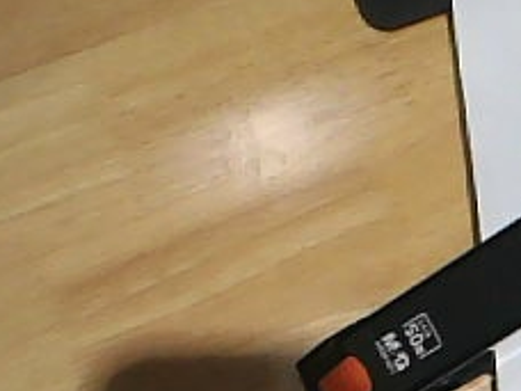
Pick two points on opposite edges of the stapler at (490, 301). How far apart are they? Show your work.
Real size ≈ 3.2 cm
Edge pixels: (461, 255), (511, 335)
Apparent size = √((511 − 461)² + (335 − 255)²) = 94 px
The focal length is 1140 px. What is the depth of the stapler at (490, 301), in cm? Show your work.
Distance = focal length × real size ÷ apparent size = 1140 × 3.2 ÷ 94 = 38.8 cm
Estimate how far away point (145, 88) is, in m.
0.468
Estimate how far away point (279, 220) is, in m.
0.447
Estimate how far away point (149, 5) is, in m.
0.480
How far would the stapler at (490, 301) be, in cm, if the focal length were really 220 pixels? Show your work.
Distance = focal length × real size ÷ apparent size = 220 × 3.2 ÷ 94 = 7.5 cm
